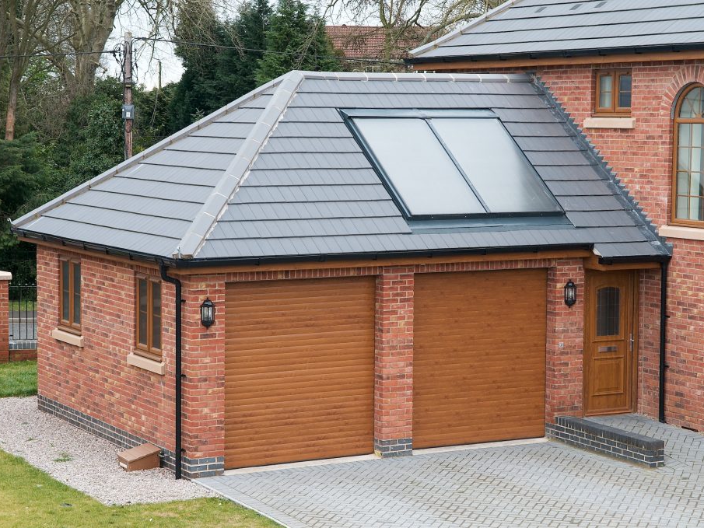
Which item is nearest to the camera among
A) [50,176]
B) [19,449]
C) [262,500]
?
[262,500]

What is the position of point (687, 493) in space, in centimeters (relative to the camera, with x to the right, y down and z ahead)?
(384, 263, 1355)

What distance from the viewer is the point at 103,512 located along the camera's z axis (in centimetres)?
1260

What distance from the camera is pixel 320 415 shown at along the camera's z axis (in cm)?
1477

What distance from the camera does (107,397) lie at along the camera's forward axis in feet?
52.1

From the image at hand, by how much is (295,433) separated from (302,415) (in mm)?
239

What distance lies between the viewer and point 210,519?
12.3 m

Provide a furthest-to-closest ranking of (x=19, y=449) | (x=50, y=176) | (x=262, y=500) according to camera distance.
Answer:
(x=50, y=176) → (x=19, y=449) → (x=262, y=500)

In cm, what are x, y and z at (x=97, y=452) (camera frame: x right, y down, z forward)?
(-330, 245, 1534)

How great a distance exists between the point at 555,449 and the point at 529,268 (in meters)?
2.42

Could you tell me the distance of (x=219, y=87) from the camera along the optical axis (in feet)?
118

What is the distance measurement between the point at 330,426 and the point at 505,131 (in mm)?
5203

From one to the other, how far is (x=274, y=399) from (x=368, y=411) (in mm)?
1355

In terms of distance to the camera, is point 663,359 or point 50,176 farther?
point 50,176

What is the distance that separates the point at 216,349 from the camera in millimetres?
13876

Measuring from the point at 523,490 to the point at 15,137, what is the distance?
101ft

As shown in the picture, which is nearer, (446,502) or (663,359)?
(446,502)

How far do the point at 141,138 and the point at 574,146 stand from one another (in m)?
23.3

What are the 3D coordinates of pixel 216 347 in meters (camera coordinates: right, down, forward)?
(-1.59, 0.98, 13.88)

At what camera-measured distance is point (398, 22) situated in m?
36.7

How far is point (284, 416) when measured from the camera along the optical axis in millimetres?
14516

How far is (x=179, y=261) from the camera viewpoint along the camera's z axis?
1326 centimetres
